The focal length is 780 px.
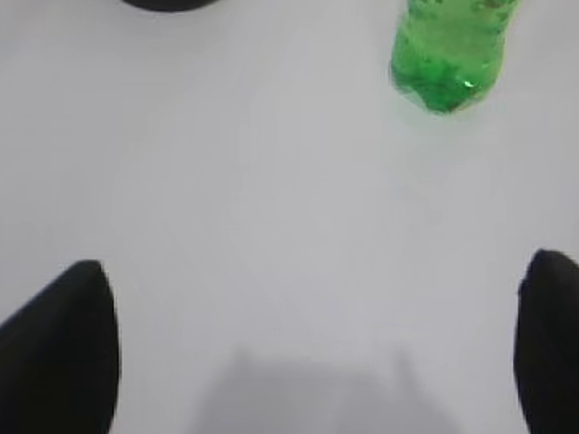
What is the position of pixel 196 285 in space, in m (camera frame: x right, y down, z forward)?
(-0.043, 0.032, 0.370)

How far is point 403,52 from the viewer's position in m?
0.39

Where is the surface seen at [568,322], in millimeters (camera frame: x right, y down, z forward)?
(35, 13, 99)

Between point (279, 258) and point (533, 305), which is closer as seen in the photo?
point (533, 305)

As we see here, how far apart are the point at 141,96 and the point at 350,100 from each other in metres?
0.11

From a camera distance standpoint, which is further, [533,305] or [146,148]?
[146,148]

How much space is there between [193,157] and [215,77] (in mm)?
54

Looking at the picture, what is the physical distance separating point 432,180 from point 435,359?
0.10 m

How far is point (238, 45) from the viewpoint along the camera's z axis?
44.5cm

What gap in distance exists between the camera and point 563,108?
1.394ft

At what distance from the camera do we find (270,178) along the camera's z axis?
400mm

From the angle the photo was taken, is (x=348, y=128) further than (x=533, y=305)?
Yes

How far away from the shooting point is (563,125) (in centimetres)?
41.9

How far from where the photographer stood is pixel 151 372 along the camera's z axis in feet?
1.15

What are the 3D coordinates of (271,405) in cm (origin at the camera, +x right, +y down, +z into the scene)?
(-0.7, 8.0, 34.2)

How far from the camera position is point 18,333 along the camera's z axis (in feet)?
0.32

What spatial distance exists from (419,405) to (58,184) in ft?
0.67

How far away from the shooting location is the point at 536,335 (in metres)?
0.11

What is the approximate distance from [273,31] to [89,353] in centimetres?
36.5

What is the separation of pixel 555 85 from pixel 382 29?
4.09 inches

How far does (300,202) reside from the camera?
39.2cm
